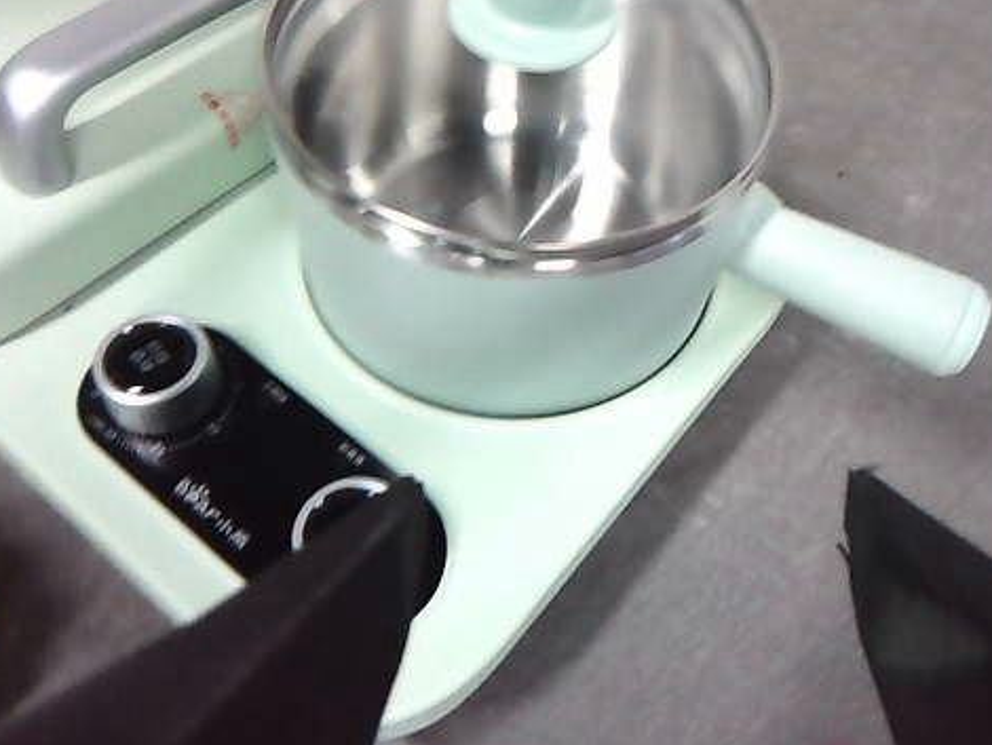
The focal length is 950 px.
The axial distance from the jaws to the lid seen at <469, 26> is 0.175 metres.
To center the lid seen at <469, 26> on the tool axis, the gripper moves 0.047 metres to the left and 0.041 metres up.
